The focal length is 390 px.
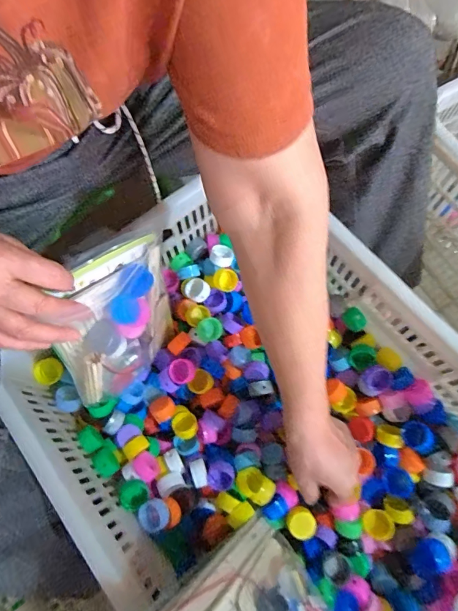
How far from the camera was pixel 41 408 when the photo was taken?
1.498 feet

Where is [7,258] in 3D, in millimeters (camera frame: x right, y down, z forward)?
(-167, -36, 293)

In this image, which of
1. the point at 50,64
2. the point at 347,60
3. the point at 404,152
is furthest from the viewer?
the point at 404,152

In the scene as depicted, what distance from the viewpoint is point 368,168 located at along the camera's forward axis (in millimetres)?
437

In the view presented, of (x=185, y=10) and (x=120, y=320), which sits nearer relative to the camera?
(x=185, y=10)

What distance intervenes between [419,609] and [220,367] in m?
0.358

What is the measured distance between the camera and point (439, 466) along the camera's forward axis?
0.471 meters

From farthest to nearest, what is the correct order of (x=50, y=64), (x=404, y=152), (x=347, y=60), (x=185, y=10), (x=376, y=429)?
(x=376, y=429) → (x=404, y=152) → (x=347, y=60) → (x=50, y=64) → (x=185, y=10)

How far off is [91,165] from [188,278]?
22.1 centimetres

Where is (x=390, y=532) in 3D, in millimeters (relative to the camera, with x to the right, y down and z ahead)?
(193, 271, 463)

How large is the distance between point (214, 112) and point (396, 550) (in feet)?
1.726

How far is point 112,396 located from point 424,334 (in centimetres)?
38.0

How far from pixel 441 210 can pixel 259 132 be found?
0.449m

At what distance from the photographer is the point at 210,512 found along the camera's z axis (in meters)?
0.477

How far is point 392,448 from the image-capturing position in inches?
19.02

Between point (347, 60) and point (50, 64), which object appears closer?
point (50, 64)

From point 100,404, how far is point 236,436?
0.595 ft

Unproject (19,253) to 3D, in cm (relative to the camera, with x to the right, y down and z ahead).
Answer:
(-16.1, -4.0, 29.9)

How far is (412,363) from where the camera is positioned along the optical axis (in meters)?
0.491

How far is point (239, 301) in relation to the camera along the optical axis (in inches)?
22.09

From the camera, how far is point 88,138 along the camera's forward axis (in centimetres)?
36.6

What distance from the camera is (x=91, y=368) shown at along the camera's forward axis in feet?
1.345
